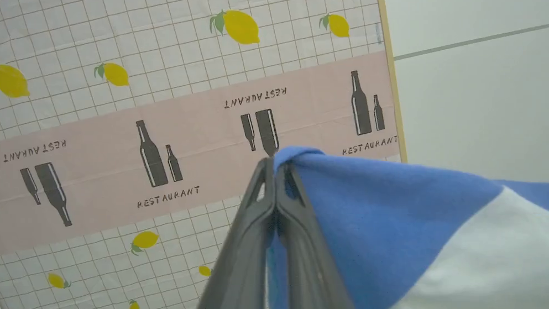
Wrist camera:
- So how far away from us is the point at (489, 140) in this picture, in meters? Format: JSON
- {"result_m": 1.069}
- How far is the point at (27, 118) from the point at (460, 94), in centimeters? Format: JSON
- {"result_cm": 136.6}
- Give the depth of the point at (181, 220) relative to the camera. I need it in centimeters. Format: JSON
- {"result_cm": 74.7}
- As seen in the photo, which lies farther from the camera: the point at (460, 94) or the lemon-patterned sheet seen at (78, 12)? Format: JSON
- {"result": "point at (460, 94)"}
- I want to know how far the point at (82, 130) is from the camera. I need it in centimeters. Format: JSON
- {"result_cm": 65.7}
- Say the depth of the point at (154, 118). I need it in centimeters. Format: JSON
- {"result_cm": 68.0}
